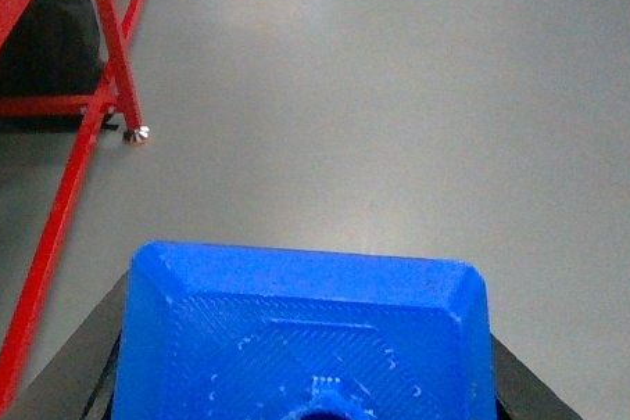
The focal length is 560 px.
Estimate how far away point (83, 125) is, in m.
1.540
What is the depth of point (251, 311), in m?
0.062
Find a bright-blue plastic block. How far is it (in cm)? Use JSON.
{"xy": [299, 358], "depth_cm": 6.1}
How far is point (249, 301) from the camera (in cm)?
6.2
